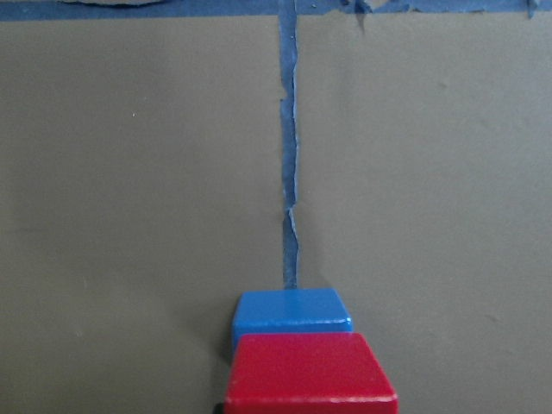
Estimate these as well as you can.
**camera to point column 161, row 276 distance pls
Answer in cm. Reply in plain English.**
Roughly 21.4 centimeters.

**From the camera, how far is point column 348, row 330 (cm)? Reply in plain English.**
It's 16.5 centimeters away.

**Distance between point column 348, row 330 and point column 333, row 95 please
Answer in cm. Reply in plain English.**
Just about 11.8 centimeters.

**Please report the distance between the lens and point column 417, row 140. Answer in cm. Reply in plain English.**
I'd say 21.1 centimeters.

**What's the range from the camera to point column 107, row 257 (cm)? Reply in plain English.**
21.3 centimeters, roughly.

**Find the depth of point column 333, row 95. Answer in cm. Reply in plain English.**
20.9 centimeters or so.

